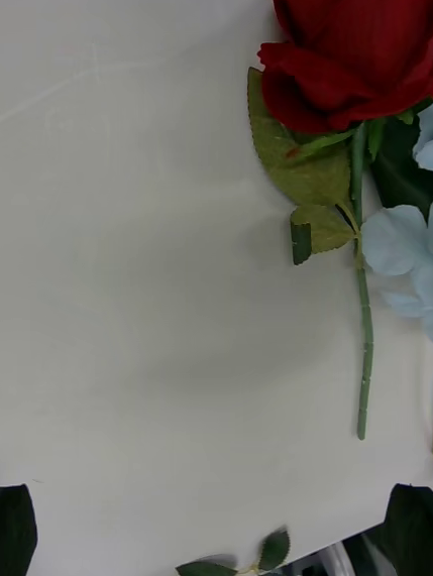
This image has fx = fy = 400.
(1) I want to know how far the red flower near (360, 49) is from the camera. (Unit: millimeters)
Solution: 150 mm
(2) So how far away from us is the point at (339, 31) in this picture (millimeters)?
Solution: 151 mm
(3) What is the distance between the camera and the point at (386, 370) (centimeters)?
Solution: 29.8 cm
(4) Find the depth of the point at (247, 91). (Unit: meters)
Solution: 0.191 m
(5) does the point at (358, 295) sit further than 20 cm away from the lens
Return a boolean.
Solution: True
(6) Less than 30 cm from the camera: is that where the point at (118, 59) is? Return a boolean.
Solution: True
